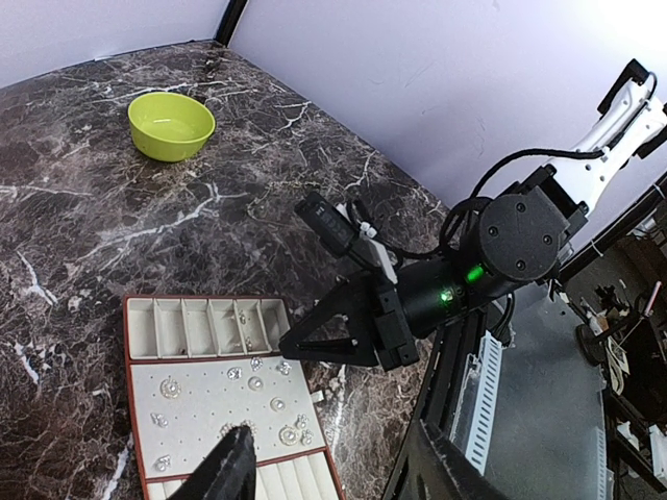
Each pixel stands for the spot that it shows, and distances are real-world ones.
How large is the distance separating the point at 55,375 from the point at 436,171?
0.767 meters

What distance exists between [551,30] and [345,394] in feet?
2.352

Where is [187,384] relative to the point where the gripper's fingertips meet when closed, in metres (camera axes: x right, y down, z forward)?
(-0.109, 0.049, 0.157)

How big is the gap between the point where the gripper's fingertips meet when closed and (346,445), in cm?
24.7

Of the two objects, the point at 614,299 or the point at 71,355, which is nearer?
the point at 71,355

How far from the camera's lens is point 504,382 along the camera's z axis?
1.500 feet

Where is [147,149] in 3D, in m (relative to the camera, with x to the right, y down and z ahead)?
(-0.209, -0.120, 0.375)

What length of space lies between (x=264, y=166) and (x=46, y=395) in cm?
40.0

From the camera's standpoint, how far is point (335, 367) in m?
0.353

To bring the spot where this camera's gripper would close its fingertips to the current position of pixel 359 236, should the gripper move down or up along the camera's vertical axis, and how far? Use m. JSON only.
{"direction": "up", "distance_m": 0.065}

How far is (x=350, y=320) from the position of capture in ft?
0.880

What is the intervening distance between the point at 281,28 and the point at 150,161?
54.0cm

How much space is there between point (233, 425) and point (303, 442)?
0.193ft

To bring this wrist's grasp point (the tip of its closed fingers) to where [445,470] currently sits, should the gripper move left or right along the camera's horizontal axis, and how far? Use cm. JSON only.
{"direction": "right", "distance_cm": 2.3}

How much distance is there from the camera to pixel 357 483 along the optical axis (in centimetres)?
28.1

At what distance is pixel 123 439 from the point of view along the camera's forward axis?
0.709 feet

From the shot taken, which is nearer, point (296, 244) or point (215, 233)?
point (215, 233)

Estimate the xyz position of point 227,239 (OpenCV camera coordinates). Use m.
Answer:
(-0.108, -0.014, 0.389)

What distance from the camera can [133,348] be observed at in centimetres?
24.9

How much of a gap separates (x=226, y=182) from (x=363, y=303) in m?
0.267

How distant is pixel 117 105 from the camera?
1.409ft

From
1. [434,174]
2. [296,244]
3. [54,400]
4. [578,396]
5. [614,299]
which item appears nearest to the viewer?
[54,400]

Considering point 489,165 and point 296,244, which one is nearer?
point 296,244

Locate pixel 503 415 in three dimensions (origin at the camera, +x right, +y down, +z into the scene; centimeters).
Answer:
(24.7, 22.6, 41.7)

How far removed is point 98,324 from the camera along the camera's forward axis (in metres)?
0.260

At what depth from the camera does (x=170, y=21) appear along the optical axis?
597 mm

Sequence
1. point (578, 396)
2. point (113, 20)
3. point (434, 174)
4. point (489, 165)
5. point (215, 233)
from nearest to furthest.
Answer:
point (215, 233), point (113, 20), point (578, 396), point (489, 165), point (434, 174)
